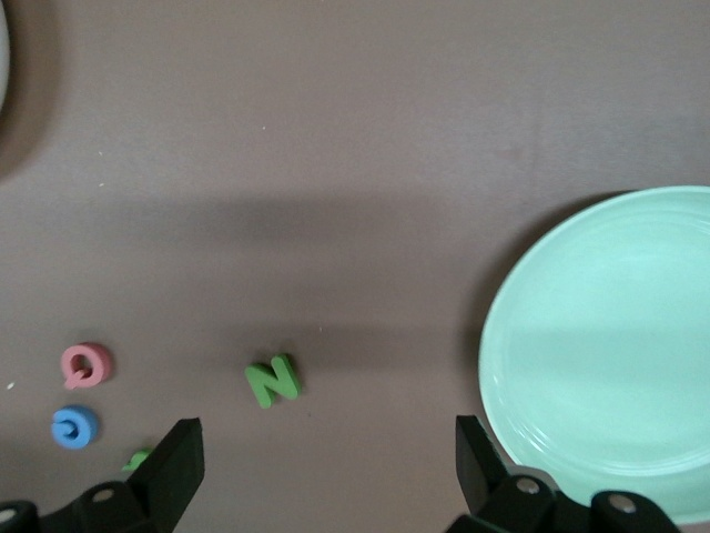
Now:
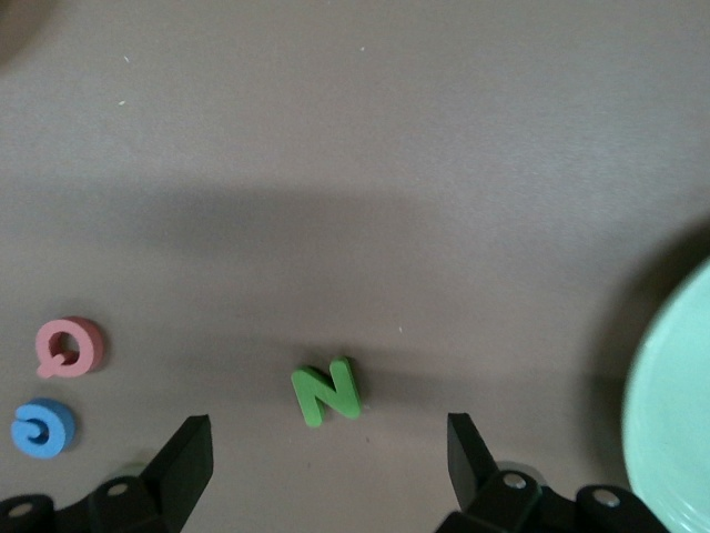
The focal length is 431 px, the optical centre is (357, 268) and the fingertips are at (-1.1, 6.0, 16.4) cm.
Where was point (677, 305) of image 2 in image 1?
[515, 271]
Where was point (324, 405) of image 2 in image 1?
[271, 391]
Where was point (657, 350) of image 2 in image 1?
[500, 307]
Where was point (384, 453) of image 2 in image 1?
[322, 423]
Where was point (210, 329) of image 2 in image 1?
[185, 341]
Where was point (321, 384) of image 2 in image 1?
[267, 376]
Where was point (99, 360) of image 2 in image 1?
[108, 372]
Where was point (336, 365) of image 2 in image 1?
[276, 360]
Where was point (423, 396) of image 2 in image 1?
[345, 375]
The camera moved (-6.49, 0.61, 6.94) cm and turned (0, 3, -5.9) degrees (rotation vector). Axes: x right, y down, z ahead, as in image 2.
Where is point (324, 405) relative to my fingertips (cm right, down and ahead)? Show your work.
Match in image 1: (271, 391)
Lens distortion: small
Corrected for the turn = (271, 391) rotated by (0, -3, 5.9) degrees = (235, 382)
Shift in x = 235 - 324 = -89 px
Pixels from centre = 235 - 357 = -122 px
Depth = (focal length × move right - pixels from centre × move ahead) / shift = (431 × (-6.49) - (-122) × 6.94) / (-89) = (-2797.19 - (-846.68)) / (-89) = -1950.51 / (-89) = 21.9 cm
Right of the camera = (x - centre x) × depth / focal length = (324 - 357) × 21.9 / 431 = -1.7 cm
Down from the camera = (y - centre y) × depth / focal length = (405 - 268) × 21.9 / 431 = 7.0 cm
Offset = (right, down, depth) - fingertips = (-1.7, 7.0, 21.9) - (-1.1, 6.0, 16.4) = (-0.6, 1.0, 5.5) cm
Between the fingers? no
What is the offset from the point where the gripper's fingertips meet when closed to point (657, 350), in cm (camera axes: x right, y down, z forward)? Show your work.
Match in image 1: (500, 307)
Lens distortion: small
Corrected for the turn = (500, 307) rotated by (0, -3, 5.9) degrees = (471, 320)
Shift in x = 471 - 657 = -186 px
Pixels from centre = 471 - 357 = 114 px
Depth = (focal length × move right - pixels from centre × move ahead) / shift = (431 × (-6.49) - 114 × 6.94) / (-186) = (-2797.19 - 791.16) / (-186) = -3588.35 / (-186) = 19.3 cm
Right of the camera ≈ 13.6 cm
Down from the camera ≈ 3.7 cm
Offset = (right, down, depth) - fingertips = (13.6, 3.7, 19.3) - (-1.1, 6.0, 16.4) = (14.7, -2.3, 2.9) cm
Between the fingers? no
